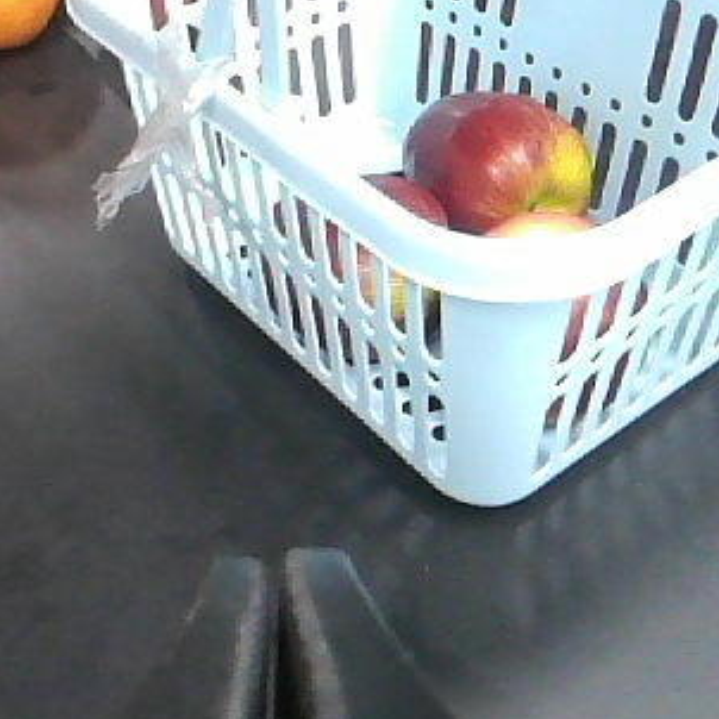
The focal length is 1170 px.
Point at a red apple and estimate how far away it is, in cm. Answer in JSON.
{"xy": [486, 151], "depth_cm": 48.3}
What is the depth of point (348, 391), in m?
0.459
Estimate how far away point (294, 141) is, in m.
0.366
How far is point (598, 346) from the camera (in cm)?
39.0
